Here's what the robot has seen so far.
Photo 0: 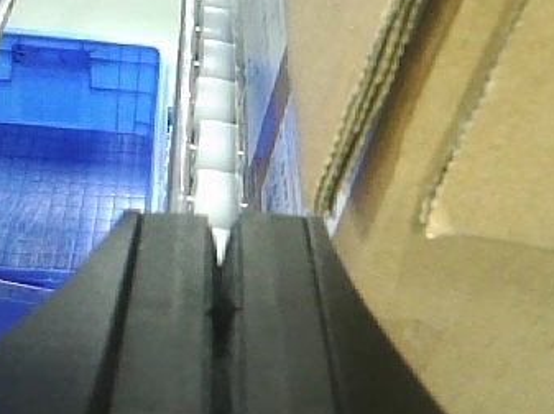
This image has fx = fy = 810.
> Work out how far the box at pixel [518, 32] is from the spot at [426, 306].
Roughly 7.5 cm.
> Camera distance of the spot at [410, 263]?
Roughly 18.7 cm.
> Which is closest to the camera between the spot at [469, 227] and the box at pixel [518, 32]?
The box at pixel [518, 32].
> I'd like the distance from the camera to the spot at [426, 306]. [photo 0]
Roughly 19.7 cm.
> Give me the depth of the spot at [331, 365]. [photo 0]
Roughly 8.4 cm.
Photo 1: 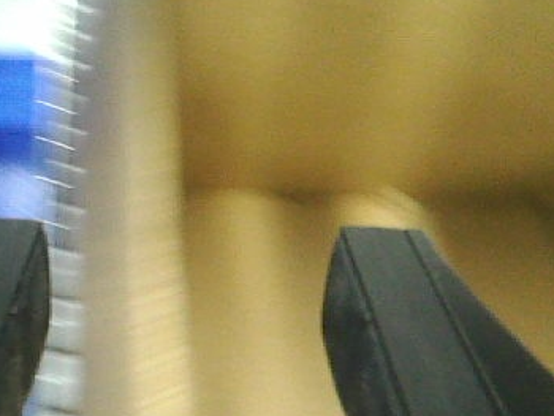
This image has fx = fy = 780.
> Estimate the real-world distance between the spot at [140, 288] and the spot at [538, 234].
Roughly 37.5 cm.
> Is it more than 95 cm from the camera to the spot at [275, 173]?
No.
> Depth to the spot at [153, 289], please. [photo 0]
Roughly 9.4 cm.
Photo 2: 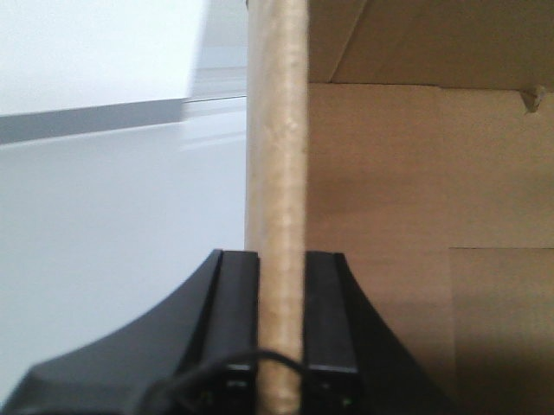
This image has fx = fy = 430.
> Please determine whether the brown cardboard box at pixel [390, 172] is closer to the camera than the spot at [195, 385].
No.
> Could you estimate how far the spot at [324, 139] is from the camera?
Roughly 34.6 cm.
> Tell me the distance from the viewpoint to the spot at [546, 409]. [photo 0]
Roughly 22.2 cm.
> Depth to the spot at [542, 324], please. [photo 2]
Roughly 33.5 cm.
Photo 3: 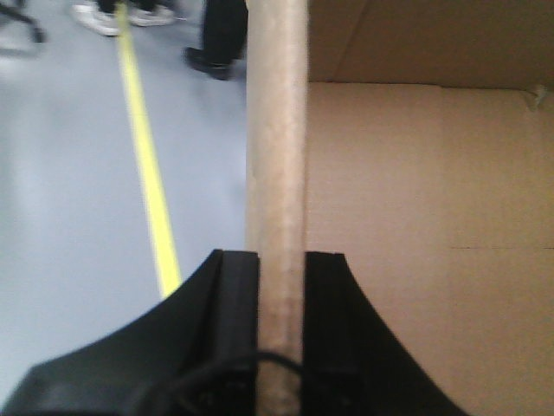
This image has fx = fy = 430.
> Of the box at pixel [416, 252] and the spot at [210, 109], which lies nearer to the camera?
The box at pixel [416, 252].
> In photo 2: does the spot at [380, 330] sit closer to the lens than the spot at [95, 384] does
No.
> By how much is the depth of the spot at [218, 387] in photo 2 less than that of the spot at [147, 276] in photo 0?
2.3 cm.
